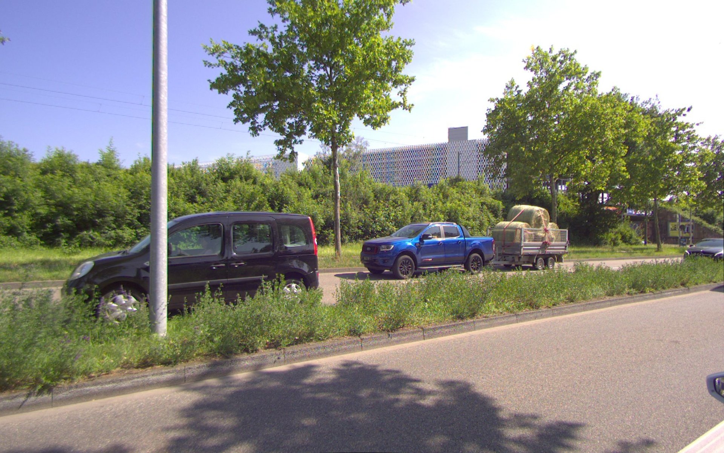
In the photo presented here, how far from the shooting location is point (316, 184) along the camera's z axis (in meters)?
34.8

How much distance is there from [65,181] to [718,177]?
58003 millimetres

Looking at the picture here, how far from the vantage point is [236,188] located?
27.4 meters

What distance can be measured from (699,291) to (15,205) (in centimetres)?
2830

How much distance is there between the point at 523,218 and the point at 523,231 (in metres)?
1.26

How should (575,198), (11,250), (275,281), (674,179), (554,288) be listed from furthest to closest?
(575,198)
(674,179)
(11,250)
(554,288)
(275,281)

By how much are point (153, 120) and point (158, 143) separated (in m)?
0.25

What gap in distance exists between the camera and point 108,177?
2393cm

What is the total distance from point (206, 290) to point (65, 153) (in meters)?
24.0

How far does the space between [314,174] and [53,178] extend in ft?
61.4

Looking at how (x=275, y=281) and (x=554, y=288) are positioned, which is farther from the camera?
(x=554, y=288)

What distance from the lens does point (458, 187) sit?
42244mm

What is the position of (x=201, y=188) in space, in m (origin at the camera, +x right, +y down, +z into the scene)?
(-10.93, -2.60, 24.95)

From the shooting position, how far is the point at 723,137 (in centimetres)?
3925

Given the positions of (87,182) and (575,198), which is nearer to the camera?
(87,182)

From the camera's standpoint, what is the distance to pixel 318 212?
2728 centimetres

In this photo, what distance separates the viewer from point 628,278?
8774 millimetres

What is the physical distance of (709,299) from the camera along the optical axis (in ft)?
27.2

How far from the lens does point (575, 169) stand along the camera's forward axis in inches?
917

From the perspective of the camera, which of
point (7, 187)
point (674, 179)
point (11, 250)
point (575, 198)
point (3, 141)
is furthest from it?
point (575, 198)

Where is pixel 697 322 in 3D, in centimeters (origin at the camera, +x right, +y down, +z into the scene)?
(561, 150, 626)

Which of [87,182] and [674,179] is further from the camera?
[674,179]

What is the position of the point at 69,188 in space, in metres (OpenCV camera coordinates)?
(-15.72, -2.08, 19.78)
